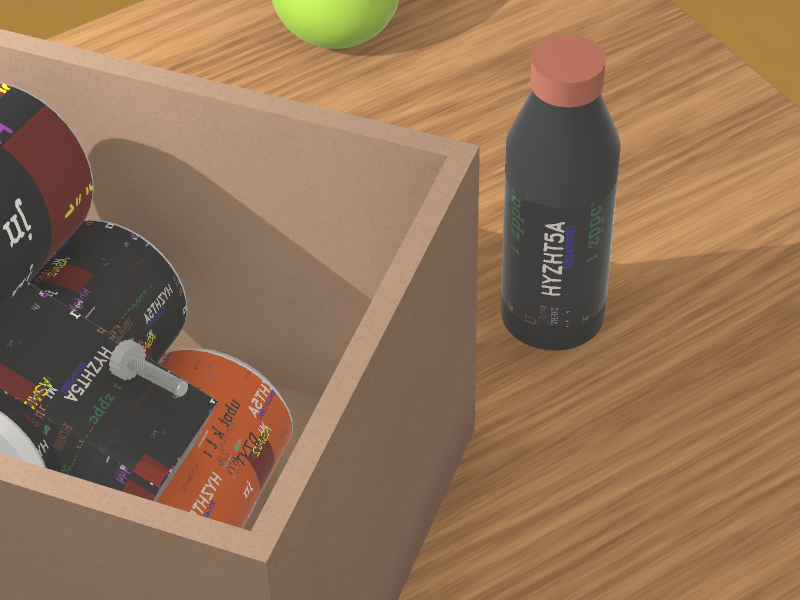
Q: Can you tell how far the bottle at (559, 199) is from the camera?
A: The camera is separated from the bottle at (559, 199) by 0.792 metres.
Q: how far away is the bottle at (559, 199) from the surface at (498, 191)
A: The surface at (498, 191) and the bottle at (559, 199) are 0.143 metres apart.
Q: Not the pixel distance, the real one: how far is the surface at (149, 272) from the bolt at (135, 364)?
A: The straight-line distance between the surface at (149, 272) and the bolt at (135, 364) is 0.074 metres.
